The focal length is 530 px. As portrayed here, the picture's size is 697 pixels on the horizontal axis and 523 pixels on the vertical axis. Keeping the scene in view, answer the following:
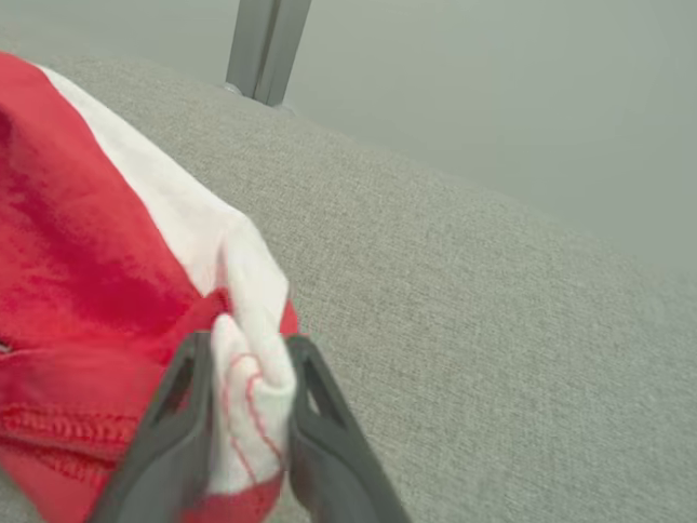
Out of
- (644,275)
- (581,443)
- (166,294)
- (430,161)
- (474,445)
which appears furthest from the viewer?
(430,161)

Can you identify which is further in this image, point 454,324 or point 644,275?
point 644,275

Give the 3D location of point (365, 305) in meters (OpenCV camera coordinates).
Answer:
(0.006, 0.018, 0.221)

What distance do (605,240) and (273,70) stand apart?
41.7 centimetres

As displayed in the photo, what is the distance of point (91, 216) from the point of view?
0.392 ft

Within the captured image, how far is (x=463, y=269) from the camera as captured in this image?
0.268 meters

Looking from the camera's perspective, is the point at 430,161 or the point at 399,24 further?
the point at 430,161

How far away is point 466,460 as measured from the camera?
18.3cm

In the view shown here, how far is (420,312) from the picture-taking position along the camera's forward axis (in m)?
0.231

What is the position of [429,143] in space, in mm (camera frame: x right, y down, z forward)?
(87, -132, 650)

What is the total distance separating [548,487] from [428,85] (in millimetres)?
499

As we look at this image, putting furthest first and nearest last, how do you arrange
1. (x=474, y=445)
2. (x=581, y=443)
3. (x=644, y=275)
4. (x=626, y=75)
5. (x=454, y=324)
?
(x=626, y=75), (x=644, y=275), (x=454, y=324), (x=581, y=443), (x=474, y=445)

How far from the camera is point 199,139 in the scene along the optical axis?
273 mm

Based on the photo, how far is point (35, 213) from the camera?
0.120 metres

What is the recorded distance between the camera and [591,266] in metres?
0.318

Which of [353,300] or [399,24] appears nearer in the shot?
[353,300]

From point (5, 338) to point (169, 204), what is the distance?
2.15 inches

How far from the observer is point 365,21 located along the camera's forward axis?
23.11 inches

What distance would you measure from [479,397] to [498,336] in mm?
39

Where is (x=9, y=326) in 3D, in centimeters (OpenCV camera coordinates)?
(-8.5, 1.6, 12.1)

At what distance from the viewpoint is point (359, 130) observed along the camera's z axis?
65.1 centimetres

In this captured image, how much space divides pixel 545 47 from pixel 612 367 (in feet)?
1.375

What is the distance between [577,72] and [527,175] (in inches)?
4.42
